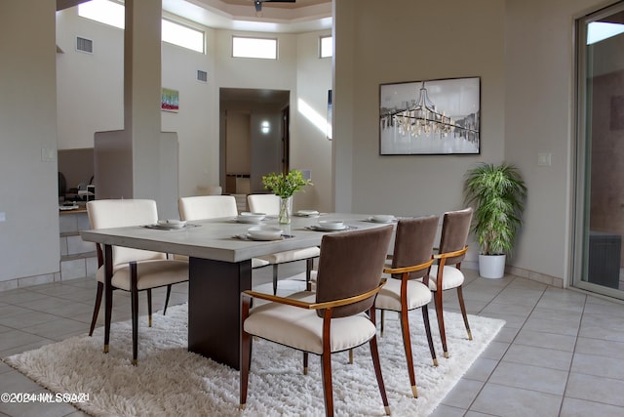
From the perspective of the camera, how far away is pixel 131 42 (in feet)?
16.5

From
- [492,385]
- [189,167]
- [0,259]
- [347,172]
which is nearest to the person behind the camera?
[492,385]

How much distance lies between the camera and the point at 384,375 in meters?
2.57

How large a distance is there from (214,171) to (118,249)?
7.47 meters

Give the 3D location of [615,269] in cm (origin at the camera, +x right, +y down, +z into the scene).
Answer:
(272, 54, 432)

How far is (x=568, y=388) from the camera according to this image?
2.46 meters

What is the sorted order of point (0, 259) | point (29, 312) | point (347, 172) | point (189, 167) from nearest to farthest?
point (29, 312), point (0, 259), point (347, 172), point (189, 167)

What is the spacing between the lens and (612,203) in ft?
14.2

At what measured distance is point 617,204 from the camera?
4285mm

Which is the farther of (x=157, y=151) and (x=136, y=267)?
(x=157, y=151)

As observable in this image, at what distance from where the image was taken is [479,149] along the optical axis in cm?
564

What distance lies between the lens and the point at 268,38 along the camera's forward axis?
10.6 metres

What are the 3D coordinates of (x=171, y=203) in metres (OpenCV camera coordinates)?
(-1.70, -0.06, 5.85)

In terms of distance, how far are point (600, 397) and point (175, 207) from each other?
4.78 m

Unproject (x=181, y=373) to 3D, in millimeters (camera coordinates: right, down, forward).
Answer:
(-681, 862, 2531)

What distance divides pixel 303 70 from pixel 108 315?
28.3 ft

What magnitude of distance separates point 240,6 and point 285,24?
3.18 feet

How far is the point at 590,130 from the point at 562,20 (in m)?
1.13

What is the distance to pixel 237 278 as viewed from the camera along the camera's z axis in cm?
252

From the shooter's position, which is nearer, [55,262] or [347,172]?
[55,262]

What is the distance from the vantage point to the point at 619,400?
7.60 ft

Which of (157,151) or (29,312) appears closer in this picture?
(29,312)

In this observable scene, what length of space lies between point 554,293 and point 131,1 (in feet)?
16.8
